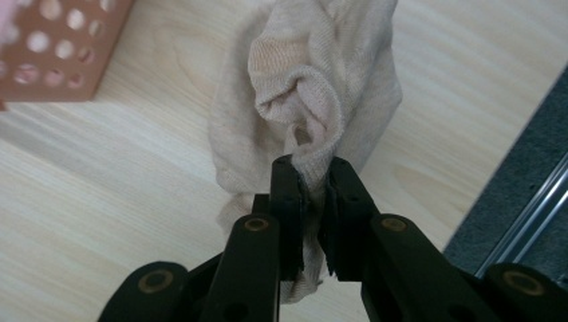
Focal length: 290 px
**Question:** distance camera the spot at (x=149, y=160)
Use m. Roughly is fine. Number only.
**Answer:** 0.19

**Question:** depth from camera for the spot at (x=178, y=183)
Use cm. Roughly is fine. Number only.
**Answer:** 19

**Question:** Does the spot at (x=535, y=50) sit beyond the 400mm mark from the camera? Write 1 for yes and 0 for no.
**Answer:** 0

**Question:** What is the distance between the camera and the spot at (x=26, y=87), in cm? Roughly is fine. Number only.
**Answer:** 12

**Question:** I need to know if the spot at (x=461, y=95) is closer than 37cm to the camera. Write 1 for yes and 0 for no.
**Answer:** 1

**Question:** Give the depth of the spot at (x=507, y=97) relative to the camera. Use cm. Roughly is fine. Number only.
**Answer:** 18

